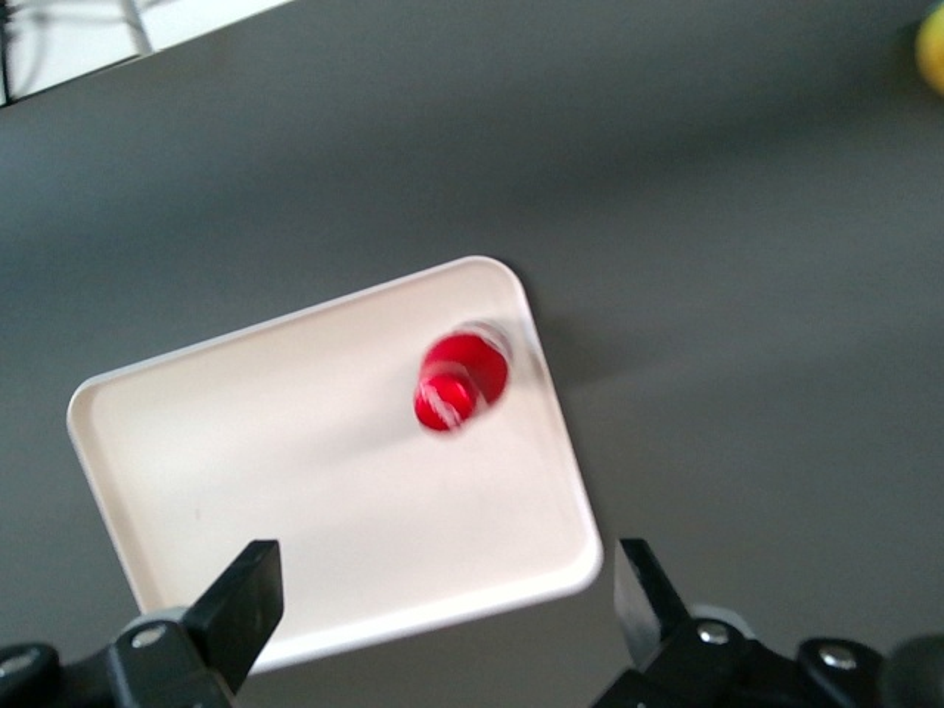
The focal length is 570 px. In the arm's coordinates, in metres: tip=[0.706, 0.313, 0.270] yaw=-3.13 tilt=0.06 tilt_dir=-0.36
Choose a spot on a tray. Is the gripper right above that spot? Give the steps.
Tray: at (266, 472)
Spot straight below the gripper: (485, 403)
Gap right in the picture ≈ -0.176 m
Gap up in the picture ≈ -0.065 m
Picture right, in the arm's axes = (cos(yaw), sin(yaw)) = (cos(-3.13), sin(-3.13)) = (-1.000, -0.012)
Picture up, in the arm's axes = (-sin(yaw), cos(yaw)) = (0.012, -1.000)
Move = gap right × picture right + gap up × picture up = -0.176 × (-1.000, -0.012) + (-0.065) × (0.012, -1.000) = (0.175, 0.067) m
New position = tip + move = (0.706, 0.313) + (0.175, 0.067) = (0.881, 0.380) m
Distance to move = √(0.175² + 0.067²) = 0.187 m
Lined up (within 0.02 m)? 0.187 ≥ 0.02, so no
